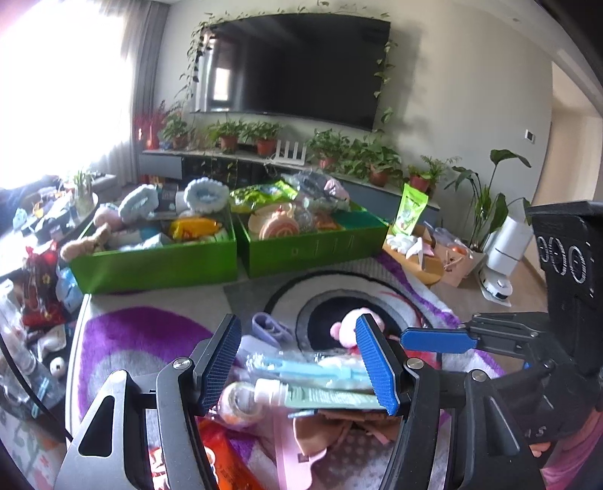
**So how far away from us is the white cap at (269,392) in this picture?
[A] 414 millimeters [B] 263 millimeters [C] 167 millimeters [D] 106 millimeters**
[C] 167 millimeters

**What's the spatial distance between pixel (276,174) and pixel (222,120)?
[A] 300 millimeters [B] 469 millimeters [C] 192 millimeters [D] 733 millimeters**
[D] 733 millimeters

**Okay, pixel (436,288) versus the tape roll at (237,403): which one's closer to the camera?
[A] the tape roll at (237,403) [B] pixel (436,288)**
[A] the tape roll at (237,403)

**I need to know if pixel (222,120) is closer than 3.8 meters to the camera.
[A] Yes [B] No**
[A] Yes

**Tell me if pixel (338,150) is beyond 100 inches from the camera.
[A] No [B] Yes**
[A] No

